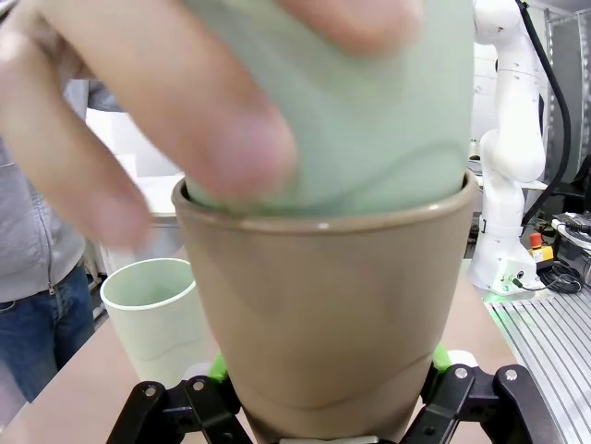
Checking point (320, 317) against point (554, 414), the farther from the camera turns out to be point (554, 414).
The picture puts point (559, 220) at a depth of 957 millimetres.
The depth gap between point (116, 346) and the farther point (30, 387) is 124 millimetres.
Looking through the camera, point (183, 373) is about 262 millimetres away.
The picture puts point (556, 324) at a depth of 590 millimetres.
